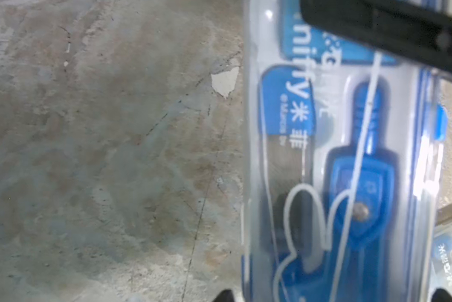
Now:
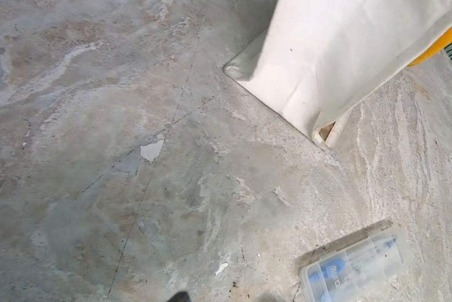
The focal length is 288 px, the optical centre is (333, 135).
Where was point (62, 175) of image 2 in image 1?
[119, 111]
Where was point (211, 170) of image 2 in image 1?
hidden
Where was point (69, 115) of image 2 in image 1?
[117, 25]
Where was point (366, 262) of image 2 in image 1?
out of view
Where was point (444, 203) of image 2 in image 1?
out of view
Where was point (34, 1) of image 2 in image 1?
out of view
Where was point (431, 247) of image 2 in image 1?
out of view
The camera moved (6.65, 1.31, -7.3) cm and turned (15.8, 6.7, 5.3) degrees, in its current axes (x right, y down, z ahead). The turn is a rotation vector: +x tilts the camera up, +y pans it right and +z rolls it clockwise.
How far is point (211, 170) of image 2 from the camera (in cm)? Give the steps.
Match in image 1: hidden, so can't triangulate
Estimated depth ≈ 26.7 cm
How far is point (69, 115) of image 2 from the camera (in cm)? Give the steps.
Match in image 1: (117, 25)
Lens distortion: small, but non-square pixels can throw off triangulation
Estimated depth ≈ 23.1 cm
